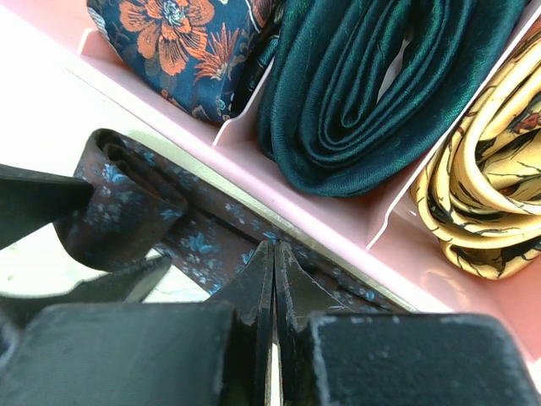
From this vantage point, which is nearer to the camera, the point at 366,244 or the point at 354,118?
the point at 366,244

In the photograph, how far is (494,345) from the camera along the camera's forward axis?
0.032m

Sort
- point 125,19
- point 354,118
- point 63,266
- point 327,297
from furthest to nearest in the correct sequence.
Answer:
point 63,266 > point 354,118 > point 125,19 > point 327,297

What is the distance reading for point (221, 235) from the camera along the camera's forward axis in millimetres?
189

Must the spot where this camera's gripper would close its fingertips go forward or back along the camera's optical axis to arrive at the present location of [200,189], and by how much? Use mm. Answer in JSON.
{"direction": "forward", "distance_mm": 43}

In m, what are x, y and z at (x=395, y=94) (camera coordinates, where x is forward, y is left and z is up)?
(0.124, -0.044, 0.043)

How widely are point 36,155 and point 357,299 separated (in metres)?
0.230

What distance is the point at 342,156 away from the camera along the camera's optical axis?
12.0 centimetres

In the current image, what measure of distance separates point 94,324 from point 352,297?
16.0 cm

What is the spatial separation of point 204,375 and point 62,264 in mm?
257

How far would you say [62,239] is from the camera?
0.168 metres

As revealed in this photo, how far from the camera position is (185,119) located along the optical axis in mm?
114

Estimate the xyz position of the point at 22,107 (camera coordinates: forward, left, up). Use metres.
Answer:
(0.221, 0.172, 0.068)

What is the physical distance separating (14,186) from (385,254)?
0.143m

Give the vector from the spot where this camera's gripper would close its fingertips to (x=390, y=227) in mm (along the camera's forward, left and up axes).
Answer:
(-10, -49, 10)

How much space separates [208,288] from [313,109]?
0.128m

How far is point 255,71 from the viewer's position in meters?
0.110

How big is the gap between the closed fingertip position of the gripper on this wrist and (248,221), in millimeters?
41

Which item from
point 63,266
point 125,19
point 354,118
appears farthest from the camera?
point 63,266

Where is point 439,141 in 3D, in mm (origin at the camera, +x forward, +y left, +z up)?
(100, -49, 20)

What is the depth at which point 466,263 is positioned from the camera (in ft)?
0.433

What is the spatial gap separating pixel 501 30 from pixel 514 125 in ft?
0.096

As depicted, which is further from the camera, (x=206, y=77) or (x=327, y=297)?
(x=206, y=77)

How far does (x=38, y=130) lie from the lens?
0.727 feet

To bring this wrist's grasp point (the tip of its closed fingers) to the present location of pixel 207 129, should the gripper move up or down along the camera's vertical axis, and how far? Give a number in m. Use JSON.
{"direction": "up", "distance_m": 0.045}

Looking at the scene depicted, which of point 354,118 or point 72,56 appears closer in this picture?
point 72,56

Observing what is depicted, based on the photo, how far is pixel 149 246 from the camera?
181mm
